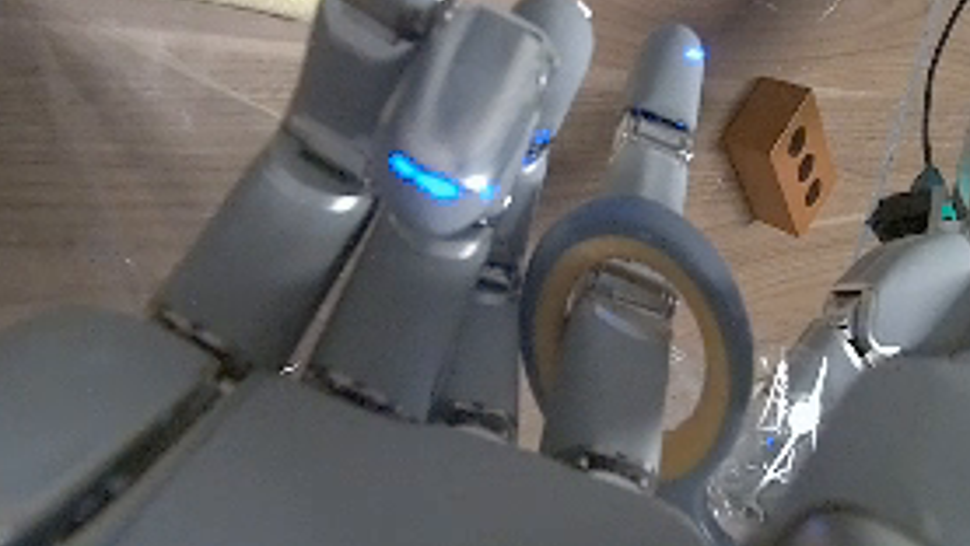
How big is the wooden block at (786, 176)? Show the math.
Physical span ≈ 11.3 cm
Edge pixels: (755, 83), (805, 232)
Apparent span = √((805 - 755)² + (232 - 83)²) = 157 px
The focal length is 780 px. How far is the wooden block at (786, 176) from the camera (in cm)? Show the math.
Distance from the camera = focal length · physical span / apparent span = 780 · 11.3 / 157 = 56.1 cm
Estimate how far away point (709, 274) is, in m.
0.11
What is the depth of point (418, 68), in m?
0.09
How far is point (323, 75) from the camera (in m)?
0.09
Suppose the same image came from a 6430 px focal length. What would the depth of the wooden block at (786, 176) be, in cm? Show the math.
Distance from the camera = focal length · physical span / apparent span = 6430 · 11.3 / 157 = 462.8 cm
